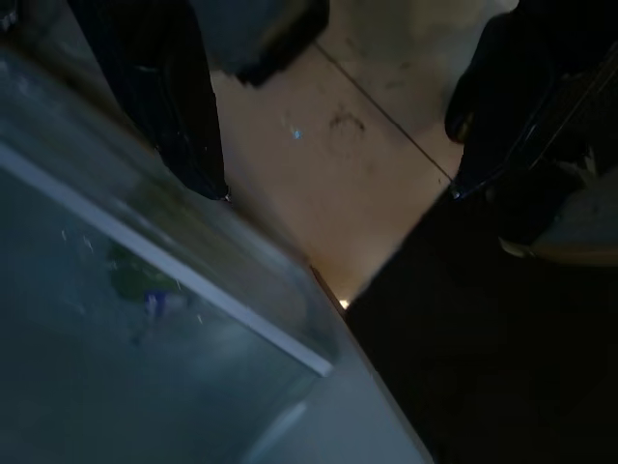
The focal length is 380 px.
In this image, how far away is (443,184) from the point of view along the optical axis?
2.073 feet

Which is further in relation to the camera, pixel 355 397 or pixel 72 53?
pixel 72 53

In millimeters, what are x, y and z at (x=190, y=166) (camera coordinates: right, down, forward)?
(-29, -18, 95)

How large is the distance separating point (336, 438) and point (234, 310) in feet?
0.387

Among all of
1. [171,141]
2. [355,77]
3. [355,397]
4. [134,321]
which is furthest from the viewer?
[355,77]

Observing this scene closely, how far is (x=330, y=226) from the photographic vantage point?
609 mm

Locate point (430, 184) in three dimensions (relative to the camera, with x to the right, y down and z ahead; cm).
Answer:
(19.8, -9.0, 62.7)

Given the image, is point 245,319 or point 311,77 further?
point 311,77

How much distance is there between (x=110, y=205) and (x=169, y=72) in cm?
22.8

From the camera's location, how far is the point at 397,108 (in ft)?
1.928

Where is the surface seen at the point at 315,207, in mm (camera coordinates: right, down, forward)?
(10, -49, 596)

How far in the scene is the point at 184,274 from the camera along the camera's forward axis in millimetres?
272

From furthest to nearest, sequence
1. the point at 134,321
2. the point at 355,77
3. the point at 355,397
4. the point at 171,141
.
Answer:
the point at 355,77 → the point at 134,321 → the point at 355,397 → the point at 171,141

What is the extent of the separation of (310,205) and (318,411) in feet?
1.124

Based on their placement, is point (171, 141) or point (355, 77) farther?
point (355, 77)

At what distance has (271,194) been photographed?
577 mm

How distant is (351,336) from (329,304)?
0.241 ft

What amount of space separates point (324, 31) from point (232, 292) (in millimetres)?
420

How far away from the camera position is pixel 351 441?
0.859 feet

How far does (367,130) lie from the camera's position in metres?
0.587

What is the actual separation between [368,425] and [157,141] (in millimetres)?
239

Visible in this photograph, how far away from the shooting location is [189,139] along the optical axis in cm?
8.3

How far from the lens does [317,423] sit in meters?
0.301
